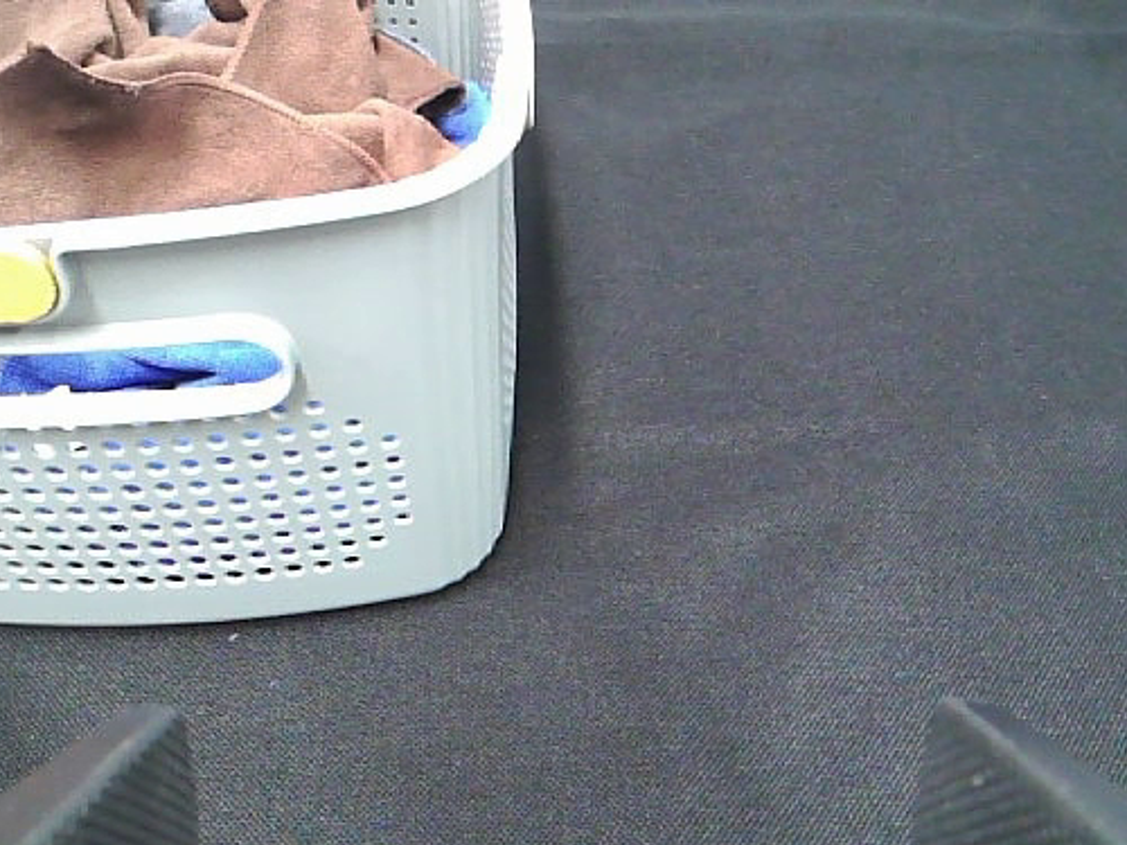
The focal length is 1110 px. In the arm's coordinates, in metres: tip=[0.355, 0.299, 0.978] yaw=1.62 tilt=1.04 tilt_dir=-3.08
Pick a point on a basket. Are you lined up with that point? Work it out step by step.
Basket: at (291, 237)
Going straight down, the gripper lands: below the picture
Offset right in the picture ~ -0.066 m
Offset up in the picture ~ 0.174 m
Picture right, in the arm's axes = (cos(yaw), sin(yaw)) = (cos(1.62), sin(1.62)) = (-0.049, 0.999)
Picture up, in the arm's axes = (-sin(yaw), cos(yaw)) = (-0.999, -0.049)
Move = offset right * picture right + offset up * picture up = -0.066 * (-0.049, 0.999) + 0.174 * (-0.999, -0.049) = (-0.171, -0.074) m
New position = tip + move = (0.355, 0.299) + (-0.171, -0.074) = (0.184, 0.225) m
Distance to move = sqrt((-0.171)**2 + (-0.074)**2) = 0.186 m
Lined up (within 0.02 m)? 0.186 >= 0.02, so no
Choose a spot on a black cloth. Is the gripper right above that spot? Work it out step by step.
Black cloth: at (853, 451)
Going straight down, the gripper lands: below the picture
Offset right in the picture ~ 0.129 m
Offset up in the picture ~ 0.264 m
Picture right, in the arm's axes = (cos(yaw), sin(yaw)) = (cos(1.62), sin(1.62)) = (-0.049, 0.999)
Picture up, in the arm's axes = (-sin(yaw), cos(yaw)) = (-0.999, -0.049)
Move = offset right * picture right + offset up * picture up = 0.129 * (-0.049, 0.999) + 0.264 * (-0.999, -0.049) = (-0.270, 0.116) m
New position = tip + move = (0.355, 0.299) + (-0.270, 0.116) = (0.085, 0.415) m
Distance to move = sqrt((-0.270)**2 + 0.116**2) = 0.294 m
Lined up (within 0.02 m)? 0.294 >= 0.02, so no
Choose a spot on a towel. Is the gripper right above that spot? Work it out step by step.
Towel: at (179, 116)
Going straight down, the gripper lands: below the picture
Offset right in the picture ~ -0.150 m
Offset up in the picture ~ 0.348 m
Picture right, in the arm's axes = (cos(yaw), sin(yaw)) = (cos(1.62), sin(1.62)) = (-0.049, 0.999)
Picture up, in the arm's axes = (-sin(yaw), cos(yaw)) = (-0.999, -0.049)
Move = offset right * picture right + offset up * picture up = -0.150 * (-0.049, 0.999) + 0.348 * (-0.999, -0.049) = (-0.340, -0.167) m
New position = tip + move = (0.355, 0.299) + (-0.340, -0.167) = (0.015, 0.132) m
Distance to move = sqrt((-0.340)**2 + (-0.167)**2) = 0.379 m
Lined up (within 0.02 m)? 0.379 >= 0.02, so no
